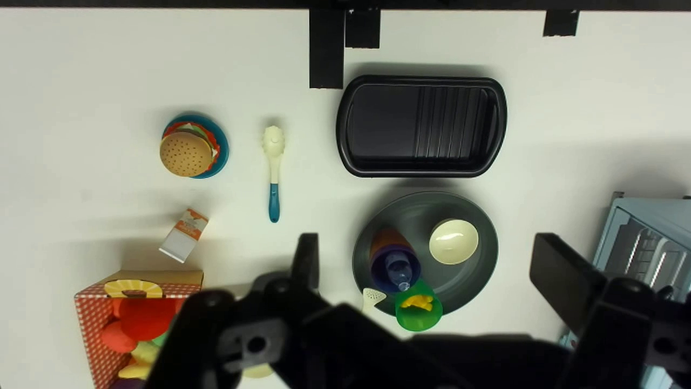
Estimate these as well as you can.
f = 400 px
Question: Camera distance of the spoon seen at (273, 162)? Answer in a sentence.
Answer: In this image, the depth of the spoon seen at (273, 162) is roughly 0.616 m.

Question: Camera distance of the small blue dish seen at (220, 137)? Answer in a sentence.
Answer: In this image, the depth of the small blue dish seen at (220, 137) is roughly 0.594 m.

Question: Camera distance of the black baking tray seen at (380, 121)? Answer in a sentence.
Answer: In this image, the depth of the black baking tray seen at (380, 121) is roughly 0.607 m.

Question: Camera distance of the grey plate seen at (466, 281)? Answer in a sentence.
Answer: In this image, the depth of the grey plate seen at (466, 281) is roughly 0.716 m.

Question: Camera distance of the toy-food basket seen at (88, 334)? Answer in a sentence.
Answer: In this image, the depth of the toy-food basket seen at (88, 334) is roughly 0.615 m.

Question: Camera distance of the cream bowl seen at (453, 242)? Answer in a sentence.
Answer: In this image, the depth of the cream bowl seen at (453, 242) is roughly 0.657 m.

